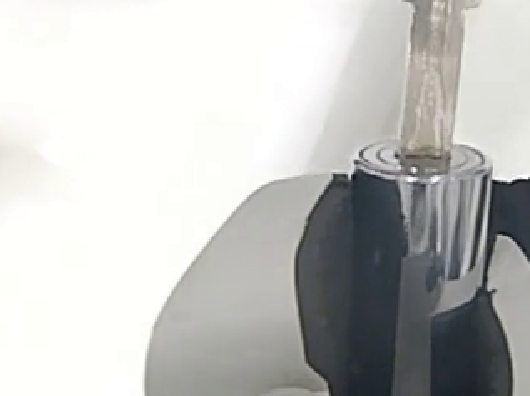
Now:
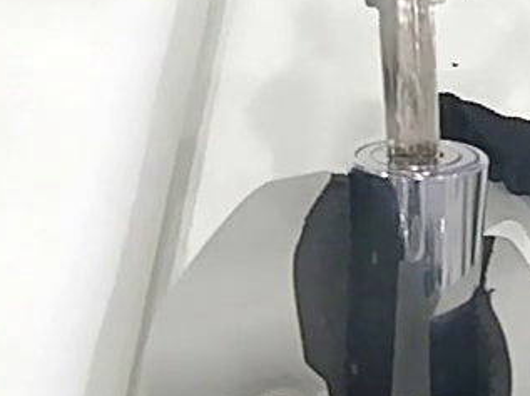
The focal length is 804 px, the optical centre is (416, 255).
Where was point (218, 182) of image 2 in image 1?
hidden
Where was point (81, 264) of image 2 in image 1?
hidden
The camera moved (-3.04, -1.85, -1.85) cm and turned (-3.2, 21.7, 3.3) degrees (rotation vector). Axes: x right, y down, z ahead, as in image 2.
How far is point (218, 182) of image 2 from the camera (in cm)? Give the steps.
Same point in image 1: hidden, so can't triangulate
Estimated depth ≈ 24.7 cm
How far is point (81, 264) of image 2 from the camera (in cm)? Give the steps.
Same point in image 1: hidden, so can't triangulate
Estimated depth ≈ 18.5 cm
